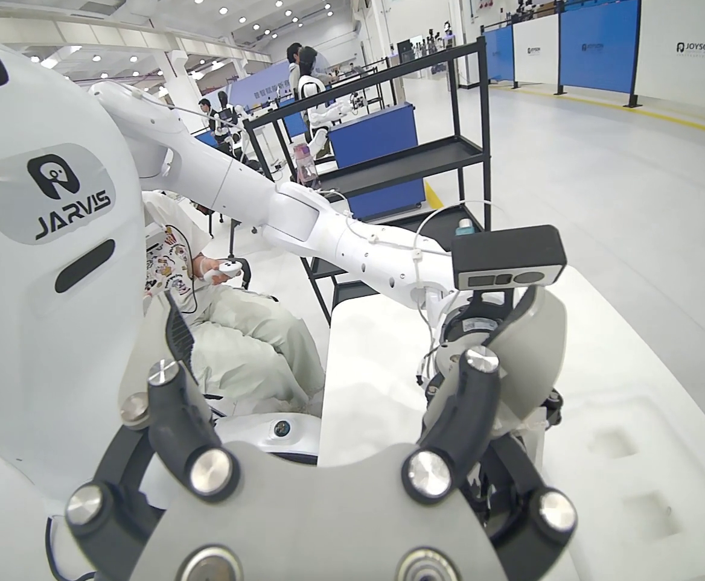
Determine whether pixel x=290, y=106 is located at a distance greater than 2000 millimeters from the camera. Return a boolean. false
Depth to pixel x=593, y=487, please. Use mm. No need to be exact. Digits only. 364
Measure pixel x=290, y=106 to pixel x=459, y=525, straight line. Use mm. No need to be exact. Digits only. 1080
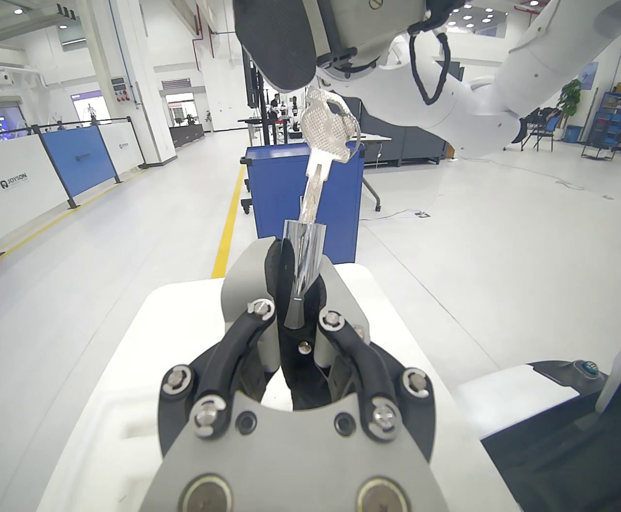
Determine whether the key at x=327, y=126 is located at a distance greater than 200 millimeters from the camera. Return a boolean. false
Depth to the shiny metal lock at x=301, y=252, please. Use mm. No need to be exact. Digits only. 103
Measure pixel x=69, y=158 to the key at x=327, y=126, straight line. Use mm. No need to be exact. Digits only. 4876
